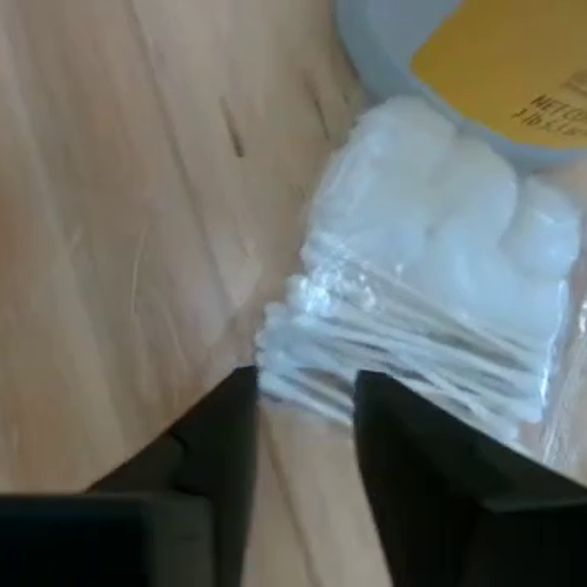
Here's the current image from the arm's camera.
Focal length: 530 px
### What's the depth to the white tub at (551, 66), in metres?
0.113

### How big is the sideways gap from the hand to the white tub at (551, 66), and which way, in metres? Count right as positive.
+0.053

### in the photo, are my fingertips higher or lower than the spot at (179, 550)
higher

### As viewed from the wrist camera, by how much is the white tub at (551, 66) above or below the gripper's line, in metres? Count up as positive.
+0.062

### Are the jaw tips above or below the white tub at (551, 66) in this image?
below

